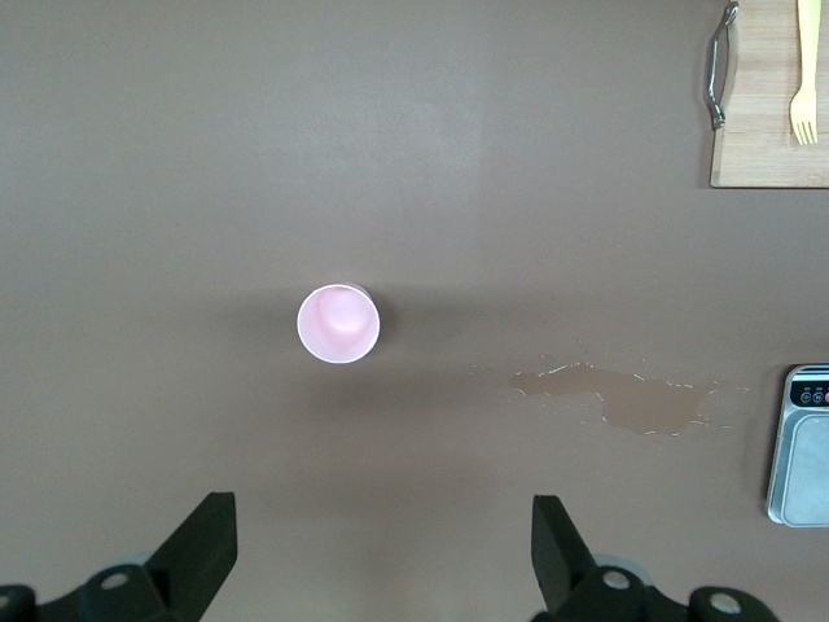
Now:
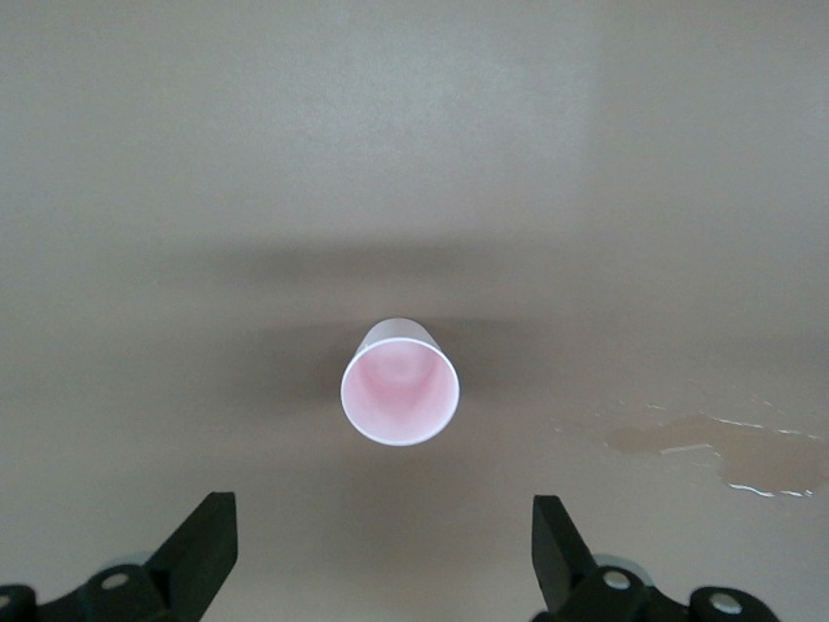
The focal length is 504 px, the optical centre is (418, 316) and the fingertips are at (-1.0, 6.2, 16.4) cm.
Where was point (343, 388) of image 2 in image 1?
[299, 320]
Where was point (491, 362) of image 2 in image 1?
[416, 318]
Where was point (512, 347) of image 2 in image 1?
[432, 307]
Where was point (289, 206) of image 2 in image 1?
[269, 201]
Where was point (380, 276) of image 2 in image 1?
[334, 252]
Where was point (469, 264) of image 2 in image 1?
[399, 244]
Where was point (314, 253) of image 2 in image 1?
[286, 234]
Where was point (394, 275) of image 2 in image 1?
[344, 251]
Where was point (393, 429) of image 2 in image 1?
[334, 353]
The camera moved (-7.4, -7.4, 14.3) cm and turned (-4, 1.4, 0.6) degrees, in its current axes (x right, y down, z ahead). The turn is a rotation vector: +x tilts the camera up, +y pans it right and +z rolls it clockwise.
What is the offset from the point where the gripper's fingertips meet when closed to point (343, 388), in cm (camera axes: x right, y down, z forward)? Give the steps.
In image 1: (299, 320)
Lens distortion: small
With the camera's turn undone = (299, 320) rotated by (4, -1.4, -0.6) degrees = (286, 286)
Disparity in y = 286 - 388 = -102 px
Pixels from centre = 286 - 316 = -30 px
Depth = (focal length · move down - pixels from centre · move ahead) / disparity = (504 · (-7.4) - (-30) · 14.3) / (-102) = (-3729.6 - (-429)) / (-102) = -3300.6 / (-102) = 32.4 cm
Right of the camera = (x - centre x) · depth / focal length = (343 - 418) · 32.4 / 504 = -4.8 cm
Down from the camera = (y - centre y) · depth / focal length = (388 - 316) · 32.4 / 504 = 4.6 cm
From the fingertips = (right, down, depth) - fingertips = (-4.8, 4.6, 32.4) - (-1.0, 6.2, 16.4) = (-3.8, -1.6, 16.0) cm
Between the fingers? no
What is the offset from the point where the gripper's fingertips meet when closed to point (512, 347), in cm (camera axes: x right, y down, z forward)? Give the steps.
In image 1: (432, 307)
Lens distortion: small
With the camera's turn undone = (432, 307) rotated by (4, -1.4, -0.6) degrees = (419, 272)
Disparity in x = 419 - 512 = -93 px
Pixels from centre = 419 - 418 = 1 px
Depth = (focal length · move right - pixels from centre · move ahead) / disparity = (504 · (-7.4) - 1 · 14.3) / (-93) = (-3729.6 - 14.3) / (-93) = -3743.9 / (-93) = 40.3 cm
Right of the camera = (x - centre x) · depth / focal length = (512 - 418) · 40.3 / 504 = 7.5 cm
Down from the camera = (y - centre y) · depth / focal length = (347 - 316) · 40.3 / 504 = 2.5 cm
From the fingertips = (right, down, depth) - fingertips = (7.5, 2.5, 40.3) - (-1.0, 6.2, 16.4) = (8.5, -3.7, 23.9) cm
Between the fingers? no
